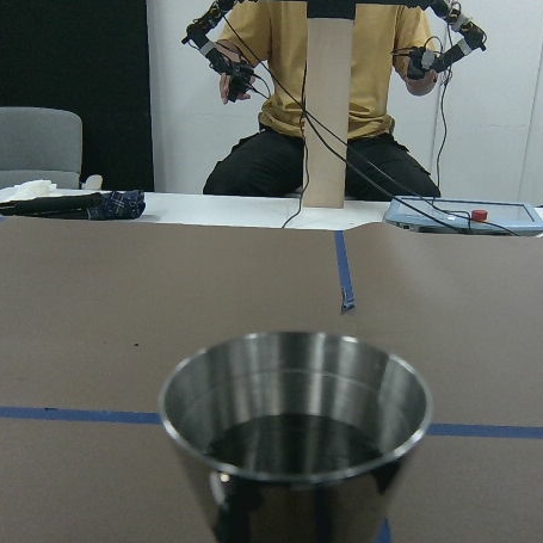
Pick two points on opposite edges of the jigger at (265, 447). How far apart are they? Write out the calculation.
Real size ≈ 3.8 cm
Endpoints: (176, 447), (414, 447)
Apparent size = 414 − 176 = 238 px
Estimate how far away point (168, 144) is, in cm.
245.2
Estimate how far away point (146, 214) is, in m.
1.140
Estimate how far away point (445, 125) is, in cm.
244.3
